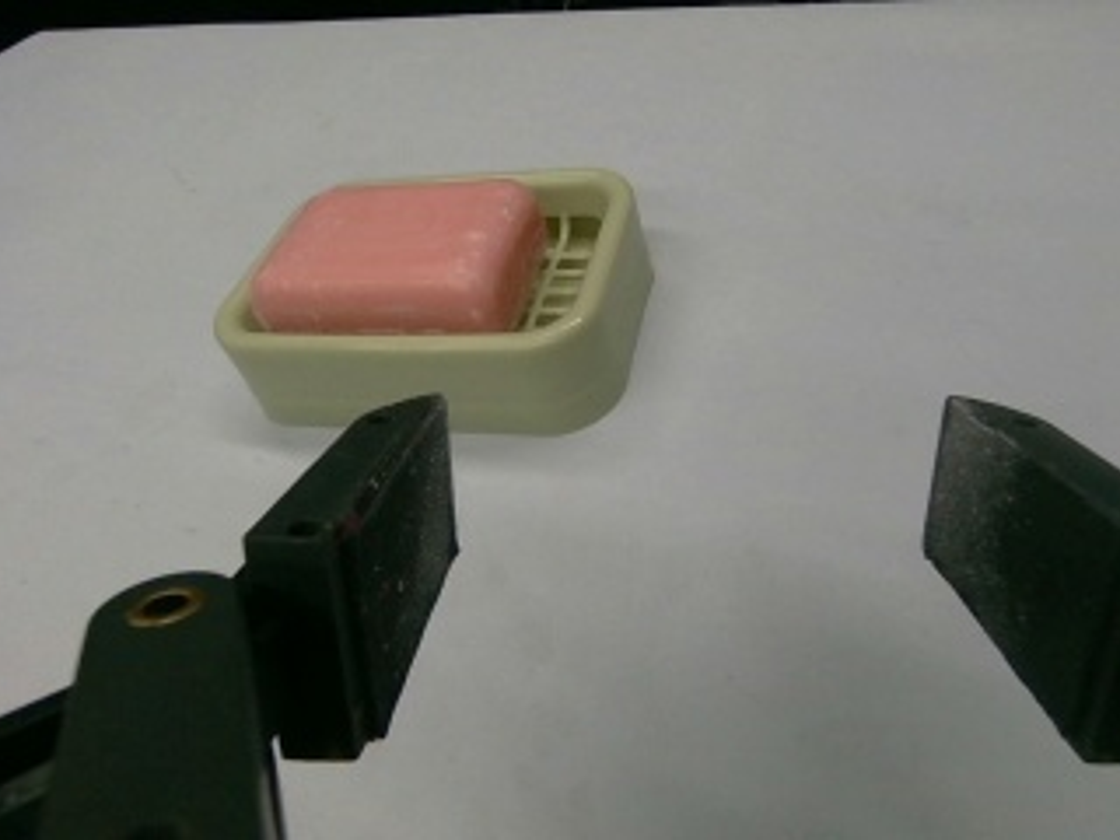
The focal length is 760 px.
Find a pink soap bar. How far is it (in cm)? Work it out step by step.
Pixel: (400, 257)
Endpoints: (271, 255), (540, 255)
Size in pixels = 540 - 271 = 269 px
True size ≈ 7.9 cm
Distance = focal length * true size / size in pixels = 760 * 7.9 / 269 = 22.3 cm
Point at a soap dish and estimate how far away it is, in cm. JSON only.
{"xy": [530, 379], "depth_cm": 20.1}
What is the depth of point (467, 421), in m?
0.217
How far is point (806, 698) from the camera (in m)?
0.158
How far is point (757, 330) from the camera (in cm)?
23.0
